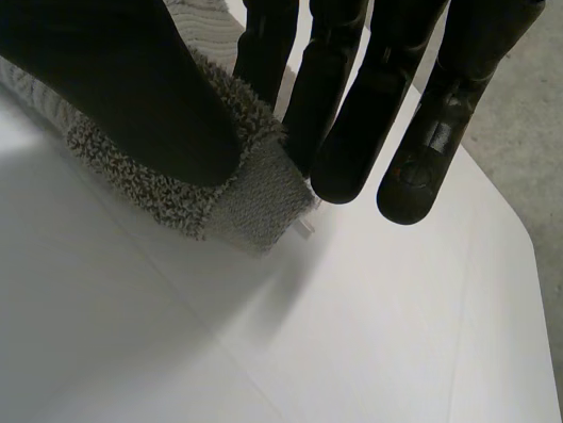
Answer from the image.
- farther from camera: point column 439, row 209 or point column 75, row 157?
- point column 439, row 209
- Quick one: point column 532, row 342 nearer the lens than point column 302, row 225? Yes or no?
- no
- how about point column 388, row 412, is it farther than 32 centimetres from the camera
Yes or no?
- no
